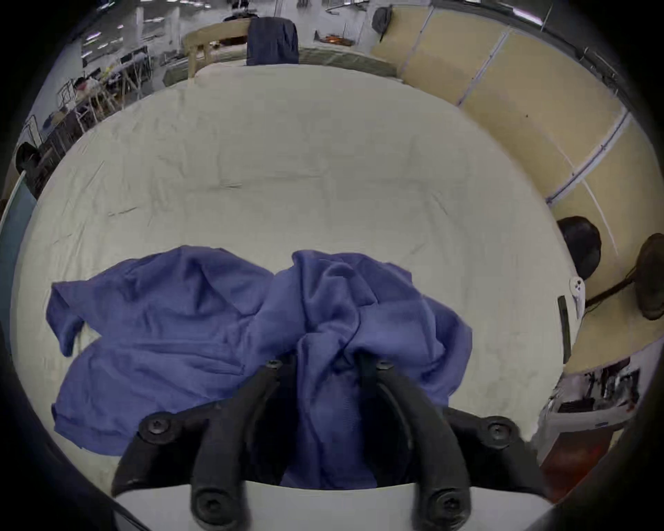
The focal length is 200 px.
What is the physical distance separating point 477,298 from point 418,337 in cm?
13.3

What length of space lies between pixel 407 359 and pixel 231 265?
12.2 centimetres

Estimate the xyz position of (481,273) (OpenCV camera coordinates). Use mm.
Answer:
(179, 9, 191)

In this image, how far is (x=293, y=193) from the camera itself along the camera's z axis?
0.179m

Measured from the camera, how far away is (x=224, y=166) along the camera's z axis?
7.04 inches

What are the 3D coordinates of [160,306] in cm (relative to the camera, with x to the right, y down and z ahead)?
(-11.9, 2.8, 10.1)

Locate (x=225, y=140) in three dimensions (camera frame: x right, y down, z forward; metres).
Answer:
(-0.139, -0.164, 0.197)

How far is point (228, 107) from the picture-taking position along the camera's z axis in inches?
9.35

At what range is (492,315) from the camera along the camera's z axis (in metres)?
0.172

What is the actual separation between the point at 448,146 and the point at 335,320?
43.0 cm

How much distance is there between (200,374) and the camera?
91 millimetres

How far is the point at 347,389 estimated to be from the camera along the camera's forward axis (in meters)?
0.079

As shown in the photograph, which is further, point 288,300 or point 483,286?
point 483,286

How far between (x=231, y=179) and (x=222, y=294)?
0.418 ft

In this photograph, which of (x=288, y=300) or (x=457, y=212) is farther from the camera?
(x=457, y=212)

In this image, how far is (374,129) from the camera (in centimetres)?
26.8

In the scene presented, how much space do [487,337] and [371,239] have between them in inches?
6.57

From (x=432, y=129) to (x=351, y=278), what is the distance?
45.0cm

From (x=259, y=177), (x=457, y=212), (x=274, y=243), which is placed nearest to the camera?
(x=274, y=243)

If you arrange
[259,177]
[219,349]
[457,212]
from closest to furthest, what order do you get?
[219,349], [259,177], [457,212]

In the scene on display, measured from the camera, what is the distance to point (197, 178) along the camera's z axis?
16.6cm

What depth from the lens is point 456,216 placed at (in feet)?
0.717

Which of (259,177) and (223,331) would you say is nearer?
(223,331)
